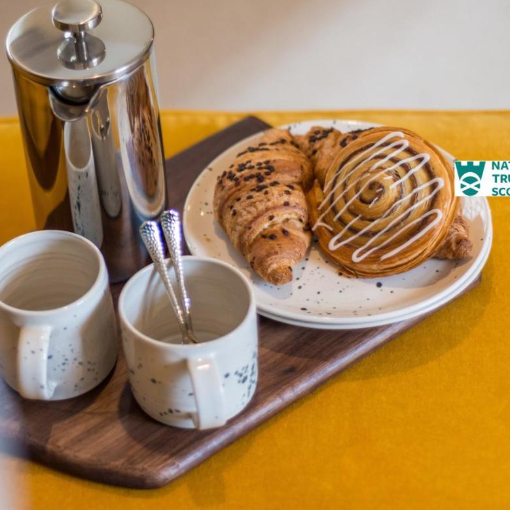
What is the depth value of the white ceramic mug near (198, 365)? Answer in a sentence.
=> In camera coordinates, the white ceramic mug near (198, 365) has a depth of 0.868 meters.
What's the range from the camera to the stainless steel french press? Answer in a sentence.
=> The picture puts the stainless steel french press at a depth of 0.971 meters.
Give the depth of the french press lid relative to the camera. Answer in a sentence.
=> Relative to the camera, the french press lid sits at a depth of 0.958 meters.
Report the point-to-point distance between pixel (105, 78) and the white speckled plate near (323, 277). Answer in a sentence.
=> The Euclidean distance from pixel (105, 78) to the white speckled plate near (323, 277) measures 0.226 meters.
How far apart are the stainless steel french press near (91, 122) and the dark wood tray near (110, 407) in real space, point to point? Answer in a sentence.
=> A straight line from the stainless steel french press near (91, 122) to the dark wood tray near (110, 407) would be 0.198 meters long.
